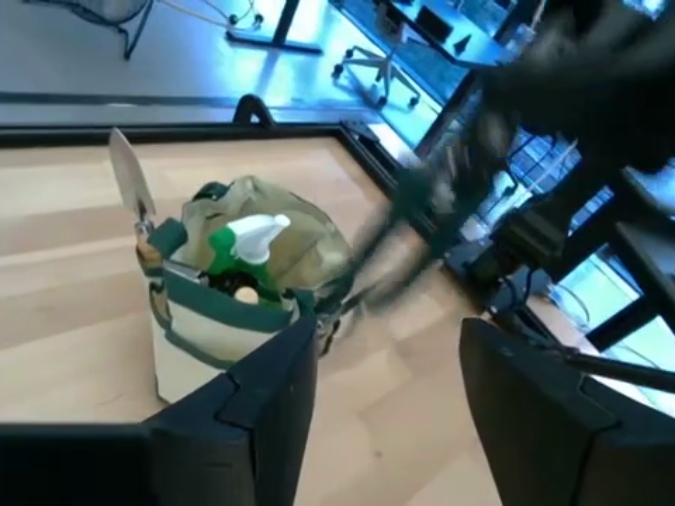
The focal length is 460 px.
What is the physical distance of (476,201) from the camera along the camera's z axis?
0.201m

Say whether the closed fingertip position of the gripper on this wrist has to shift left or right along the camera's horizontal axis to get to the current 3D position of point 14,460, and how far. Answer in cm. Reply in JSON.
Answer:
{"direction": "left", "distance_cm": 3.8}

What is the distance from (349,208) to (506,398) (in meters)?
0.630

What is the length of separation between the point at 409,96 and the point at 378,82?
0.813ft

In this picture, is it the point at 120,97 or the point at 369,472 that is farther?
the point at 120,97

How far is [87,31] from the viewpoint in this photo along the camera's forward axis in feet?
7.307

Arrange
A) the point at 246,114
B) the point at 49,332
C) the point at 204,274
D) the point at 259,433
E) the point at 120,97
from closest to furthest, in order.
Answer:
the point at 259,433 < the point at 204,274 < the point at 49,332 < the point at 246,114 < the point at 120,97

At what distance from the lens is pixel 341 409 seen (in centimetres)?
46.2

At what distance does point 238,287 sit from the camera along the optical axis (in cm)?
33.3

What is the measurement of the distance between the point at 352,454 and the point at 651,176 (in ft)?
1.161

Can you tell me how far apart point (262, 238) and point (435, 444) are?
0.305 meters

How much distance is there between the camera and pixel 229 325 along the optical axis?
1.030ft

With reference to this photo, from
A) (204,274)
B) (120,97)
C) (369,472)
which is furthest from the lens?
(120,97)

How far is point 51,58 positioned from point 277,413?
2.431 m

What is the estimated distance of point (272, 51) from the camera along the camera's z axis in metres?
3.019

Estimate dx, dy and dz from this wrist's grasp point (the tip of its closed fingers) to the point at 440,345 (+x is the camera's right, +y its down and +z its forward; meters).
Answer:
(0.123, 0.101, 0.483)

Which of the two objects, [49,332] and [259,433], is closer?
[259,433]

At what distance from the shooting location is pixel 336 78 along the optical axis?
10.593 ft

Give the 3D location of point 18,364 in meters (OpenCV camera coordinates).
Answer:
(-0.253, 0.089, 0.361)

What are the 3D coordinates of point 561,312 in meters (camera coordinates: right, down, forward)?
(0.388, 0.104, 0.777)

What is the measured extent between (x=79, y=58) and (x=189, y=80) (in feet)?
1.614

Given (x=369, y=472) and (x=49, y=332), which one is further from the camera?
(x=369, y=472)

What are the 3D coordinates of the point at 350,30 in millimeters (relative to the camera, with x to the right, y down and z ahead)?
(115, -1911, 3907)

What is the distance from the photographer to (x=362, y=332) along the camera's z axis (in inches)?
21.47

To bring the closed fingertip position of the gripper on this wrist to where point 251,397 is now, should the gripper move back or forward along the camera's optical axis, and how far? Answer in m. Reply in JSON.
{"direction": "back", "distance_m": 0.043}

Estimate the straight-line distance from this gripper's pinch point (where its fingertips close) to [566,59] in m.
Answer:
0.152

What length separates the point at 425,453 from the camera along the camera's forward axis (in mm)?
471
